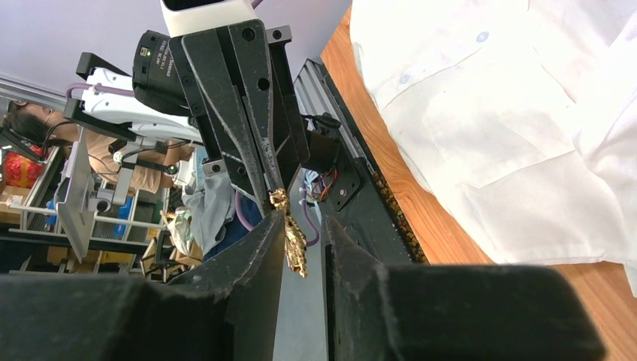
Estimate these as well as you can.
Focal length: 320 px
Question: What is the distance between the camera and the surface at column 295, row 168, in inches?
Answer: 8.8 in

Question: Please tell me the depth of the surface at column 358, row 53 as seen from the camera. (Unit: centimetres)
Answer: 44.7 cm

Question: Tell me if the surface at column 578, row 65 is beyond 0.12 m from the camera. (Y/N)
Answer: Y

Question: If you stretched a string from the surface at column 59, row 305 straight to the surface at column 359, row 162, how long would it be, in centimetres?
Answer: 47.0 cm

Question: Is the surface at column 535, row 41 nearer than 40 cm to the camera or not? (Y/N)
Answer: Y

